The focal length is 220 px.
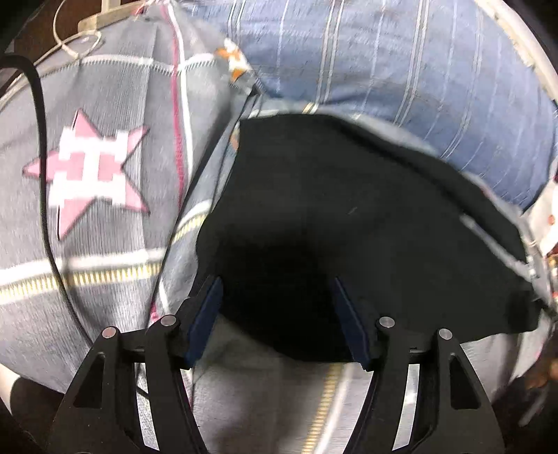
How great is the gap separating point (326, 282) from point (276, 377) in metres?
0.075

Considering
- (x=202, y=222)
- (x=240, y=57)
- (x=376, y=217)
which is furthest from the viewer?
(x=240, y=57)

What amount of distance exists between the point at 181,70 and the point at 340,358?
30.7cm

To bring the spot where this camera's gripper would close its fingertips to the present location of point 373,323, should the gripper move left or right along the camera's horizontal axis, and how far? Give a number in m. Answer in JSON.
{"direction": "right", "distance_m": 0.039}

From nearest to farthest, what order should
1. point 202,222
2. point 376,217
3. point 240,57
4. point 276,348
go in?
1. point 276,348
2. point 202,222
3. point 376,217
4. point 240,57

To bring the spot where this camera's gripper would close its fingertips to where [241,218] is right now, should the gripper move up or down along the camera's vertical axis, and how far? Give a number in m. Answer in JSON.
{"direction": "up", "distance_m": 0.042}

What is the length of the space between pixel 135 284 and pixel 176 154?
0.106 metres

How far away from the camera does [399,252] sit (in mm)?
166

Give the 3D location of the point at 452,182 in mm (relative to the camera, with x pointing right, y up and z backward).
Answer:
(228, 60, -206)

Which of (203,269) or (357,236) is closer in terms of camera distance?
(203,269)

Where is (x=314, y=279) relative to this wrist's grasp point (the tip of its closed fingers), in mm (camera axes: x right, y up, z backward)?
(26, 0, -13)

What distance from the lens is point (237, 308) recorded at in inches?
5.20

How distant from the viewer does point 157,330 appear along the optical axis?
0.066 meters

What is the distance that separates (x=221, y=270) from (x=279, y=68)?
0.330 meters

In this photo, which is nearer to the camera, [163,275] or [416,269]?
[163,275]

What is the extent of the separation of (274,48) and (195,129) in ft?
0.738

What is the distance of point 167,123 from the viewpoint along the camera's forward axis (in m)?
0.156

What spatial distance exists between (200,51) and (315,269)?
0.851 ft

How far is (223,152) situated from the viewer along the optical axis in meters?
0.199

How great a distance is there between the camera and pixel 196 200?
0.160 m

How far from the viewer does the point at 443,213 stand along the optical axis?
0.630 feet

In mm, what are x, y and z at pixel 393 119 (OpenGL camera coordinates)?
(220, 206, -323)

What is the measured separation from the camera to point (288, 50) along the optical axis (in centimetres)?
25.6

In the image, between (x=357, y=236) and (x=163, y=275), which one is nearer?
(x=163, y=275)

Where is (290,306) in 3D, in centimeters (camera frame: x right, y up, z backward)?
(0.9, -5.0, -13.3)

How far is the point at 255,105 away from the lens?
28.1 centimetres

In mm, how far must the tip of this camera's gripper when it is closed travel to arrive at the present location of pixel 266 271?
14
